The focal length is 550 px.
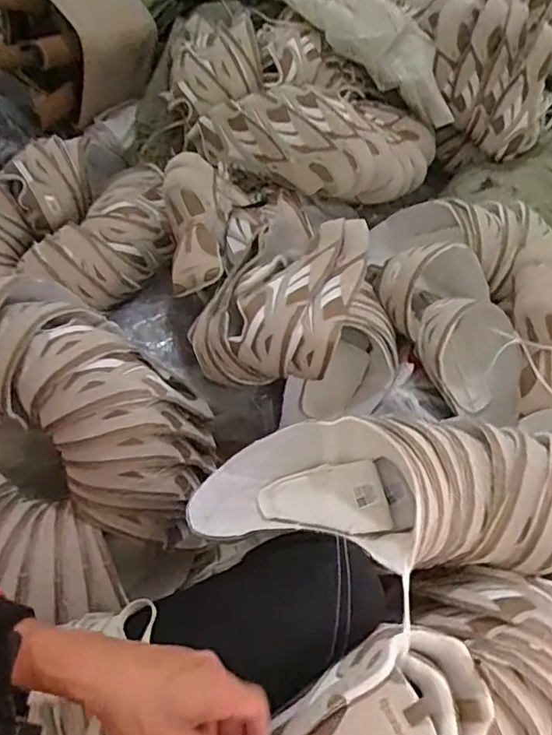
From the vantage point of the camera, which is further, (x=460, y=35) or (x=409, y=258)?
(x=460, y=35)

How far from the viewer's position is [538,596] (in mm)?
542

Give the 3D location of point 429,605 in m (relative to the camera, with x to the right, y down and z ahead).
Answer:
(0.162, 0.251, 0.583)

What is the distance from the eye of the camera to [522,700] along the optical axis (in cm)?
49.5

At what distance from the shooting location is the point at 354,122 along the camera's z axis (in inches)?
42.43

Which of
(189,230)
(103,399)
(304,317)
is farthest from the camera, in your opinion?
(189,230)

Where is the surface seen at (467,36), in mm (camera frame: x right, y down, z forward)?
(385, -664, 1101)

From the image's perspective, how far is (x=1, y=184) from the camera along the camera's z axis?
0.975 metres

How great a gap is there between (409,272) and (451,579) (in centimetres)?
50.5

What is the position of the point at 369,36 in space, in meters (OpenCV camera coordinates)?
(0.187, -0.662, 1.101)

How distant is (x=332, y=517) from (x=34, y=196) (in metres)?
0.795

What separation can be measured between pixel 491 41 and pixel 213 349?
0.869m

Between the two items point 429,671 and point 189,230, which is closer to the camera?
point 429,671

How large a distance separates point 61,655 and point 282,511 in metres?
0.287

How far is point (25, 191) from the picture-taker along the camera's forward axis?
0.985 m

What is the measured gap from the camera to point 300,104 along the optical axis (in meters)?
1.014

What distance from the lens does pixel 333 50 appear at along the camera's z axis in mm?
1151

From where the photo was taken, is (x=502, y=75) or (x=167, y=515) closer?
(x=167, y=515)

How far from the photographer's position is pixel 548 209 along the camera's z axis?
1.122 meters

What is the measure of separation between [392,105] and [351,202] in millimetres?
259

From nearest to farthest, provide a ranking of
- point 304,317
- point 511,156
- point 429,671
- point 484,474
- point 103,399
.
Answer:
point 429,671 < point 484,474 < point 103,399 < point 304,317 < point 511,156

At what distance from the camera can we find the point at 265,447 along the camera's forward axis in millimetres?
609

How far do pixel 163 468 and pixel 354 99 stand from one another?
0.910m
